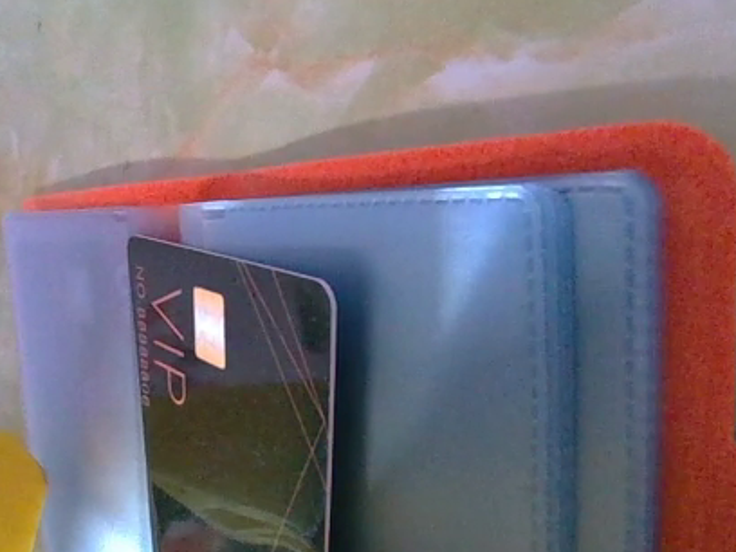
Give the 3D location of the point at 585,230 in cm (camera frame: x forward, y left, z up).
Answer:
(7.2, -2.1, 0.4)

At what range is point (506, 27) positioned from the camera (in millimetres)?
83

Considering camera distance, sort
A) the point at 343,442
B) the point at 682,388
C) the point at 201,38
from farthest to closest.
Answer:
the point at 201,38
the point at 343,442
the point at 682,388

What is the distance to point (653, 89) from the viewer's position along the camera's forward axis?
7.3cm

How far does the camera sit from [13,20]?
0.157 meters

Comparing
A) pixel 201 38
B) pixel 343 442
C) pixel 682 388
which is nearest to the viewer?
pixel 682 388

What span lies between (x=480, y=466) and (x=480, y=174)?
0.034 meters

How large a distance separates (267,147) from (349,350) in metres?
0.036

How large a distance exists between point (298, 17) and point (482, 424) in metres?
0.062

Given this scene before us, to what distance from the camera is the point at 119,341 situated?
0.127 metres

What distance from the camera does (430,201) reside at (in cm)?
8.0

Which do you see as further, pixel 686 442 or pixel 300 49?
pixel 300 49

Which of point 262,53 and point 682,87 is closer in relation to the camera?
point 682,87

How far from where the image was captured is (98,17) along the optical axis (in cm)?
13.4

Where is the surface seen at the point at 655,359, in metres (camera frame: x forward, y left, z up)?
(0.071, -0.028, -0.008)

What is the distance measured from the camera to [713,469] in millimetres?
70

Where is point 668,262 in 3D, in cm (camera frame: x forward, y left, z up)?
(7.1, -2.9, 0.1)

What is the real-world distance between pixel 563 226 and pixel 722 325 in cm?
1.7

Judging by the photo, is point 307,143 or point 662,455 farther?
point 307,143

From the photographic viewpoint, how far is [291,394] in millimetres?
93

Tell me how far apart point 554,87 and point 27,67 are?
0.125m

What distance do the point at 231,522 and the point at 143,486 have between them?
0.032m

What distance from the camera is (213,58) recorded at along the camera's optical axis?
0.376ft
